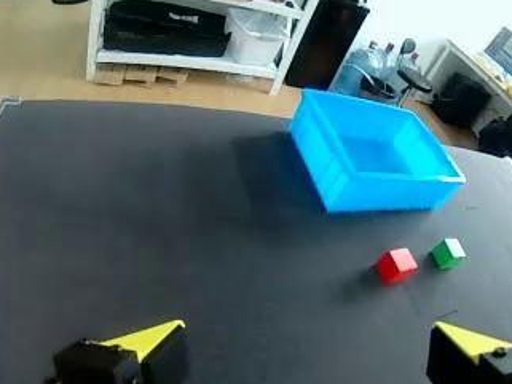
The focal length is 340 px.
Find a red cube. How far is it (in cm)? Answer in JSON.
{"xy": [396, 266], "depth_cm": 35.7}
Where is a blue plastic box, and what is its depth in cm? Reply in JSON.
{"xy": [388, 196], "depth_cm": 42.7}
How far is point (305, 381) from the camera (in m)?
0.259
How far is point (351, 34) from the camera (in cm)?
194.3
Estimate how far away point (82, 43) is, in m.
1.592
